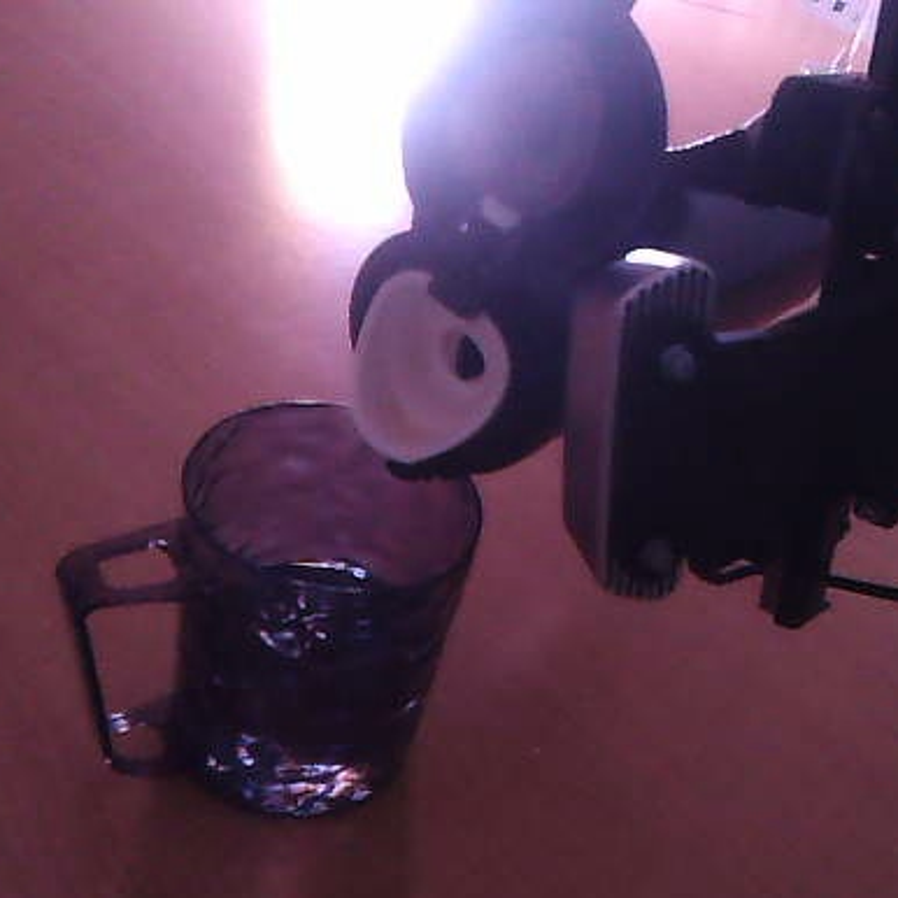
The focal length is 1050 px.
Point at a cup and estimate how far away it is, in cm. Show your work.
Location: (305, 703)
Edge pixels: (195, 772), (318, 403)
Apparent size = √((318 − 195)² + (772 − 403)²) = 389 px
True size ≈ 10.8 cm
Distance from the camera = focal length × true size ÷ apparent size = 1050 × 10.8 ÷ 389 = 29.2 cm
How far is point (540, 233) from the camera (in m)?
0.226
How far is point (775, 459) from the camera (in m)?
0.236
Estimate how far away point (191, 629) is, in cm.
26.5
